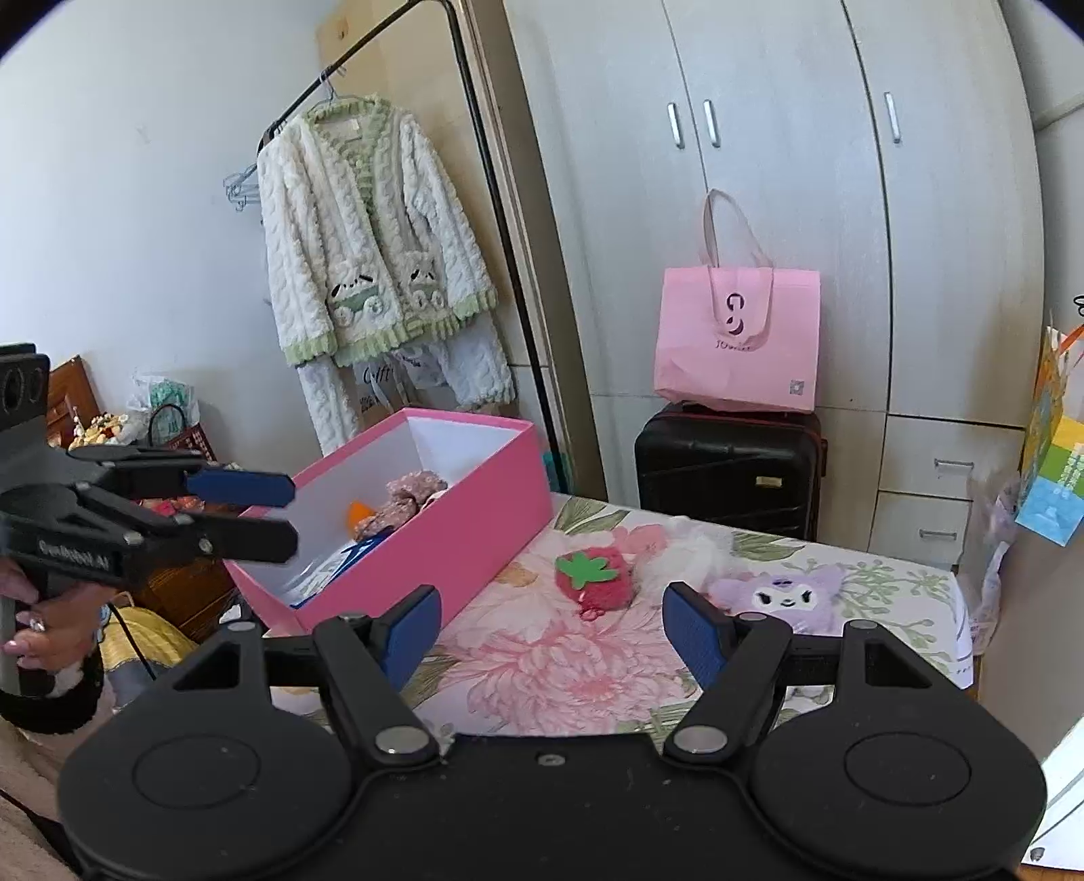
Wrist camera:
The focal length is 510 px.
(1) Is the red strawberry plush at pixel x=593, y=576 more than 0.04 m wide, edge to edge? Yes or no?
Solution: Yes.
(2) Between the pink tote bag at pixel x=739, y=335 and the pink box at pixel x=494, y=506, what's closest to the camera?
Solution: The pink box.
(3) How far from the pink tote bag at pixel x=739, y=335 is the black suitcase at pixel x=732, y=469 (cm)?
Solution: Approximately 25 cm.
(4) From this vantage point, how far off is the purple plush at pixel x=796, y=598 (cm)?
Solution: Approximately 32 cm.
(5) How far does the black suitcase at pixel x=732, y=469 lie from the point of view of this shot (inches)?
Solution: Approximately 34 in.
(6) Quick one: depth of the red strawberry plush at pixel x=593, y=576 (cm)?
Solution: Approximately 40 cm.
